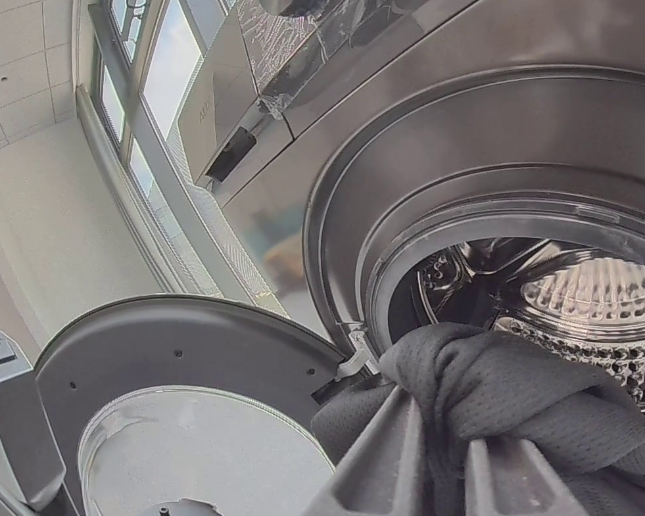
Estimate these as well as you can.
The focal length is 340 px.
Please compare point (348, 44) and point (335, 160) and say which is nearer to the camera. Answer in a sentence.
In this photo, of point (348, 44) and point (335, 160), the one closer to the camera is point (348, 44).
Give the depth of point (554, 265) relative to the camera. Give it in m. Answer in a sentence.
The image puts point (554, 265) at a depth of 0.456 metres.
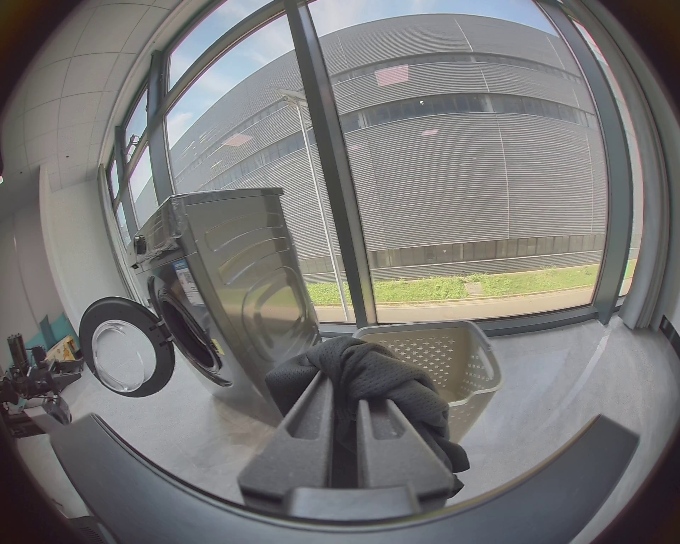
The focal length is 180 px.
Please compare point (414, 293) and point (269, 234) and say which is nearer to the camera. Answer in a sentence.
In this photo, of point (414, 293) and point (269, 234), the one closer to the camera is point (269, 234).
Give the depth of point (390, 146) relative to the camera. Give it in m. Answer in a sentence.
The image puts point (390, 146) at a depth of 0.670 metres.
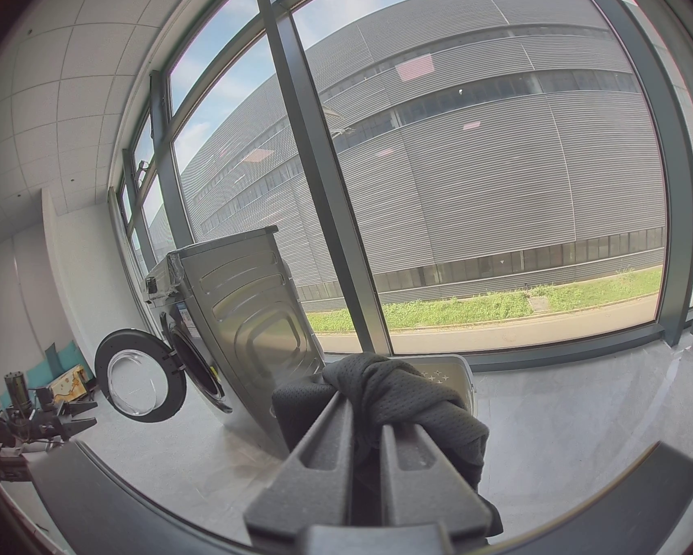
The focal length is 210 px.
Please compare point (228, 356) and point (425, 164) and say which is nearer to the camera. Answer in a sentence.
In this photo, of point (228, 356) and point (425, 164), the one closer to the camera is point (228, 356).
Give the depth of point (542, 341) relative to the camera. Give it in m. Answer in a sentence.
The image puts point (542, 341) at a depth of 0.703 metres.
